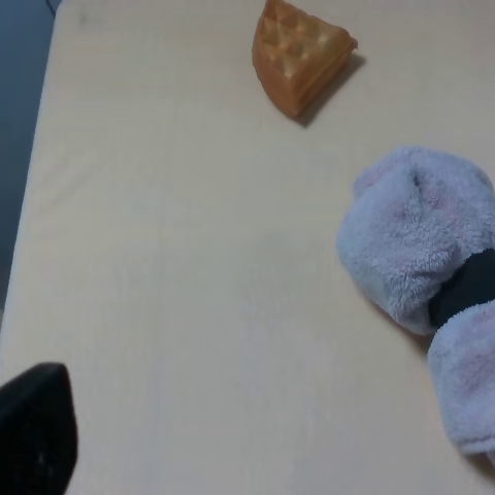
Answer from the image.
vertical offset, wrist-cam image, gripper line to the waffle -> up 1.1 inches
How far away along the pointing direction is the waffle from the gripper fingertips? -> about 15.5 inches
Fingertips: closer than 3.9 inches to the towel @ (x=425, y=211)? Reply YES or NO. -> NO
What side-to-side motion aligns the claw with the waffle? -> left 0.3 inches
